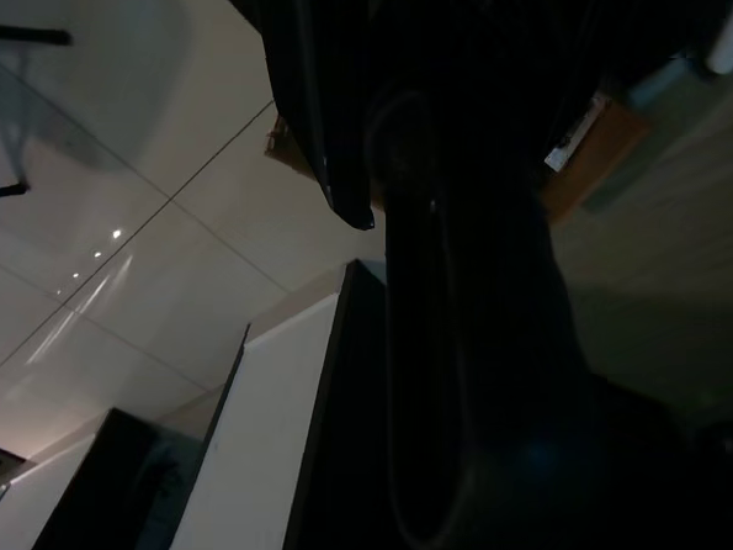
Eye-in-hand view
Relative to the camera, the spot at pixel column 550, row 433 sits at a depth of 6.0 centimeters.
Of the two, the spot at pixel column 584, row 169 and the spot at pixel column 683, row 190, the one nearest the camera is the spot at pixel column 584, row 169.
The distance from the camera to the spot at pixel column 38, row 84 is 83.1 centimeters.
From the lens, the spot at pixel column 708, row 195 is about 86.8 centimeters away.
